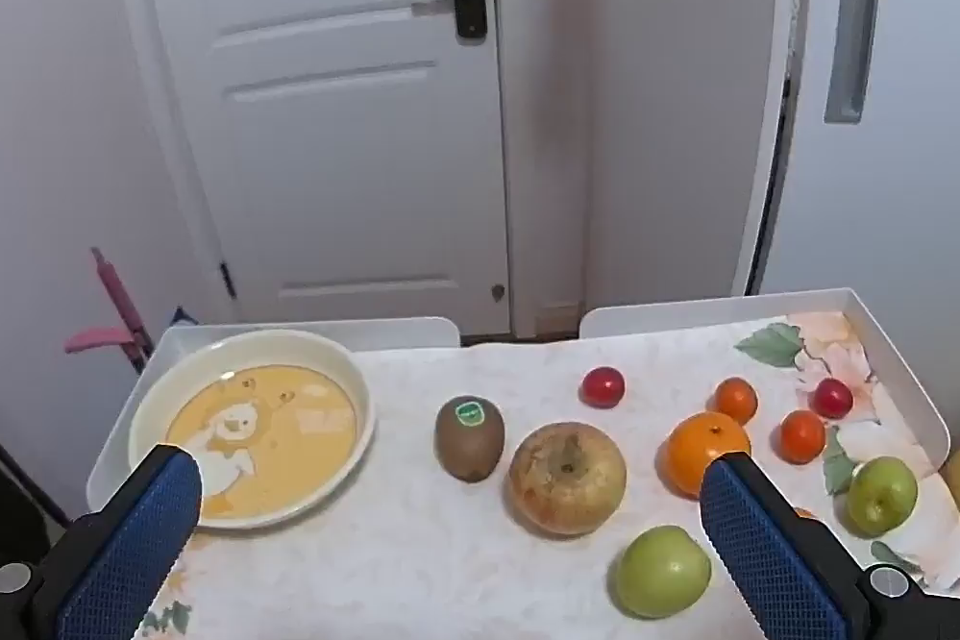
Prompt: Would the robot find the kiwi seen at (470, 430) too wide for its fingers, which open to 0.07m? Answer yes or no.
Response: no

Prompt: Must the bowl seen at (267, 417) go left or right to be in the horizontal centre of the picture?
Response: right

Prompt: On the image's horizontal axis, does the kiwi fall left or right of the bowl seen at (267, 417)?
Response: right

